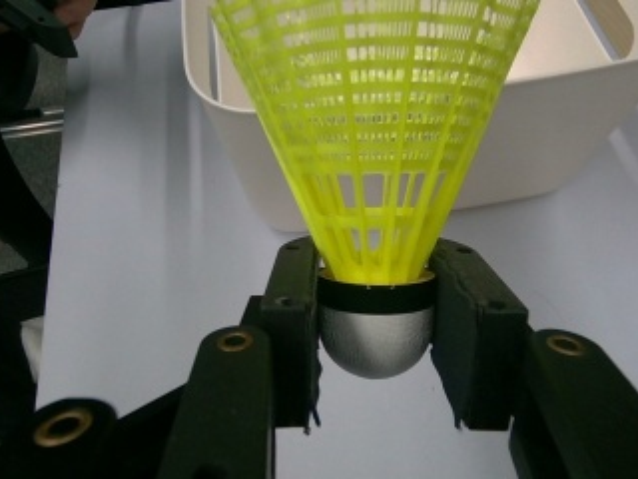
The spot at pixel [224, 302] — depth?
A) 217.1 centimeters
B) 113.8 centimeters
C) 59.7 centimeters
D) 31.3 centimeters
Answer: D
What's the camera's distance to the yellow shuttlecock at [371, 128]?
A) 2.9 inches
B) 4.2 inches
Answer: A
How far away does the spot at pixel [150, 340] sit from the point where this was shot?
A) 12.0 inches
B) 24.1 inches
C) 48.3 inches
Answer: A
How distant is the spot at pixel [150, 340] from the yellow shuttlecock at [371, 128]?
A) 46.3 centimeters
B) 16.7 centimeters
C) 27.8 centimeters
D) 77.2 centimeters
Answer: C
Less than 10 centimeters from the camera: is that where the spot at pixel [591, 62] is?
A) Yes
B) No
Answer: B
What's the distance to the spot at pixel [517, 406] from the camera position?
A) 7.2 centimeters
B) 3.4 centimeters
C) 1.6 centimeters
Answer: A
